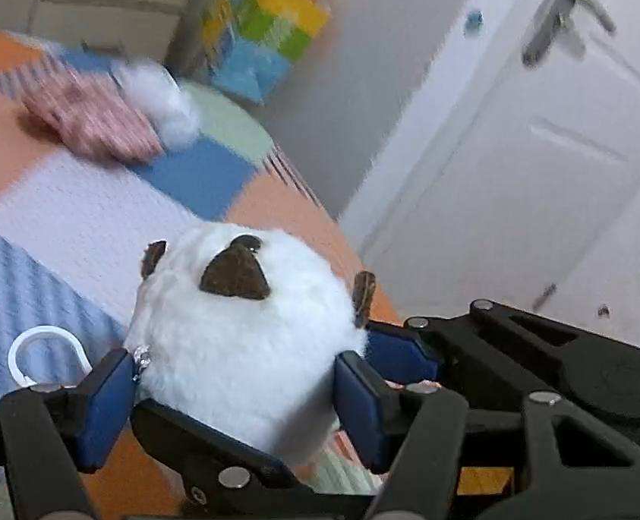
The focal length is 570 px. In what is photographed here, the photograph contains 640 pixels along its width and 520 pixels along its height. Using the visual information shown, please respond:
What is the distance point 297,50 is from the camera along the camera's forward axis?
2.712 ft

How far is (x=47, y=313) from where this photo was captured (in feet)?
0.909

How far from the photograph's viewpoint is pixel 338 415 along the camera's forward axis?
0.141 meters

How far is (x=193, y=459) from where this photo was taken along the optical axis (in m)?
0.123

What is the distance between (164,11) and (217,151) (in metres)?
0.806

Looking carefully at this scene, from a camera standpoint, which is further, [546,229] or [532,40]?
[546,229]

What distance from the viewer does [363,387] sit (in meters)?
0.123

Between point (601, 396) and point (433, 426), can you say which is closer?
point (433, 426)

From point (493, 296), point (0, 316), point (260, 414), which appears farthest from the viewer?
point (493, 296)

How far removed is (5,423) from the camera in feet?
0.262

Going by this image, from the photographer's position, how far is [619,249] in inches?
56.66

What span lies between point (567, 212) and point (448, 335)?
1199 millimetres

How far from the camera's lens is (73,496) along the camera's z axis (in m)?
0.064

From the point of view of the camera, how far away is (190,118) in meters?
0.436

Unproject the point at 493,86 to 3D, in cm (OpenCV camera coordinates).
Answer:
(27.0, -25.7, 80.6)

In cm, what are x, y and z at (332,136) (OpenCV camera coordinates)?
(2.2, -18.9, 85.7)

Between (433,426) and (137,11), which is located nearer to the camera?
(433,426)

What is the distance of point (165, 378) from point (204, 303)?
0.022 meters

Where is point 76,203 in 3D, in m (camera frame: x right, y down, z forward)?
(-0.158, -0.036, 0.343)

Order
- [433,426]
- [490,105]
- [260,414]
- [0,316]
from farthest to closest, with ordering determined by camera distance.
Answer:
[490,105] → [0,316] → [260,414] → [433,426]

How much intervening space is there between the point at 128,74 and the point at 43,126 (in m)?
0.077

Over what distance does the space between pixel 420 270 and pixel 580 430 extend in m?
1.030

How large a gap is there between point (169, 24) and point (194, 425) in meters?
1.207
